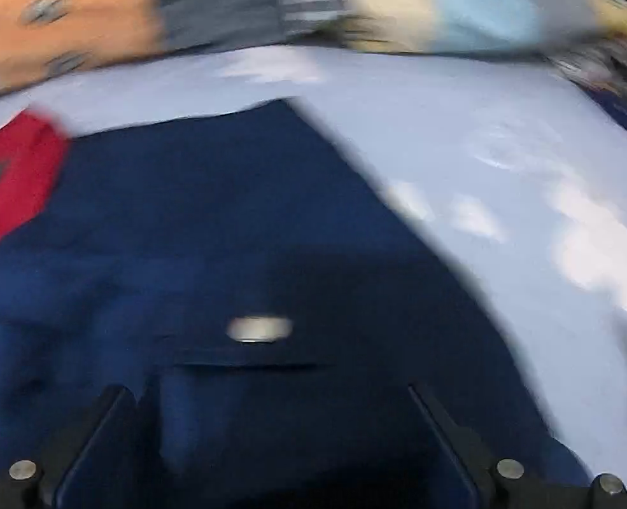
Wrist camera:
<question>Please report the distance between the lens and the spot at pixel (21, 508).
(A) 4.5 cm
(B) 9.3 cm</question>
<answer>(A) 4.5 cm</answer>
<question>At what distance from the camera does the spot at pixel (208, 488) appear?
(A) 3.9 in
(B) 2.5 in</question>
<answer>(A) 3.9 in</answer>
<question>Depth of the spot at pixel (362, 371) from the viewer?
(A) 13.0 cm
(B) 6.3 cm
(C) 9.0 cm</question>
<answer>(A) 13.0 cm</answer>
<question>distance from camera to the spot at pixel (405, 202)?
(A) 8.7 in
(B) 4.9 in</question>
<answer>(A) 8.7 in</answer>
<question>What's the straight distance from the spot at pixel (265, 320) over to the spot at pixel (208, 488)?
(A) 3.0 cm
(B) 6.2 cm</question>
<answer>(B) 6.2 cm</answer>
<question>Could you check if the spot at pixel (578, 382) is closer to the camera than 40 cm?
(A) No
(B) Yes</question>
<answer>(B) Yes</answer>
